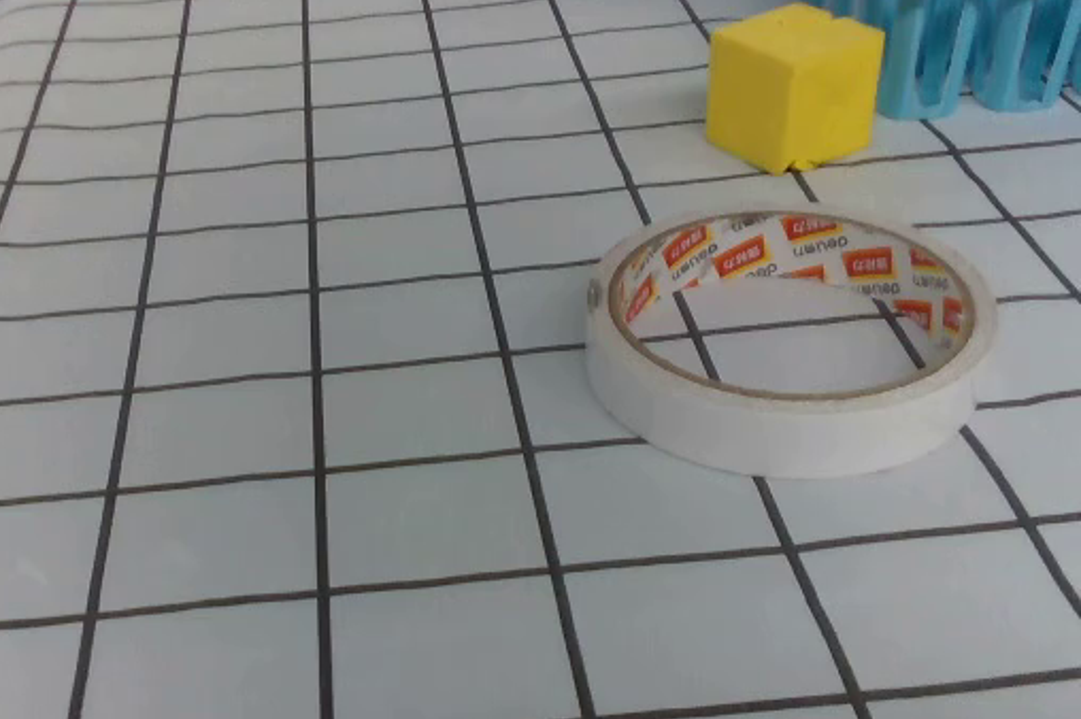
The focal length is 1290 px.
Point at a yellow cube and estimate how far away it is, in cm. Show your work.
Position in the image: (794, 84)
Opposite edges: (709, 80), (874, 97)
Size in pixels = √((874 - 709)² + (97 - 80)²) = 166 px
True size ≈ 4.8 cm
Distance = focal length × true size / size in pixels = 1290 × 4.8 / 166 = 37.3 cm
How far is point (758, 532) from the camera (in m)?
0.273
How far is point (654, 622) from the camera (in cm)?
25.5
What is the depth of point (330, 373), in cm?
33.2
